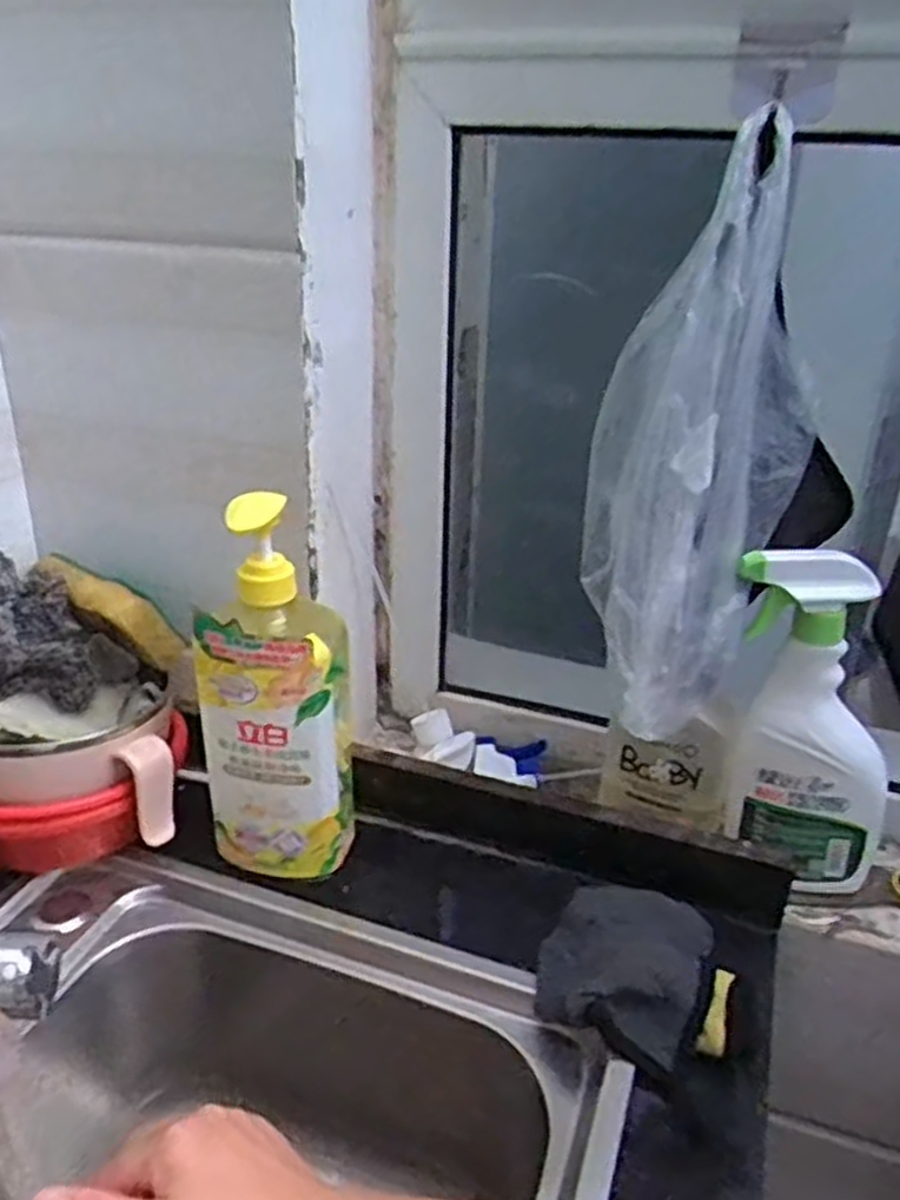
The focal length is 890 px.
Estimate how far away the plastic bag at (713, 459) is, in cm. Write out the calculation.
Endpoints: (776, 104), (641, 738)
True size ≈ 39.2 cm
Apparent size = sqrt((776 - 641)^2 + (738 - 104)^2) = 648 px
Distance = focal length * true size / apparent size = 890 * 39.2 / 648 = 53.8 cm
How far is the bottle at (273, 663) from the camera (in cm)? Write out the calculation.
Endpoints: (265, 491), (278, 879)
True size ≈ 25.4 cm
Apparent size = sqrt((278 - 265)^2 + (879 - 491)^2) = 388 px
Distance = focal length * true size / apparent size = 890 * 25.4 / 388 = 58.3 cm
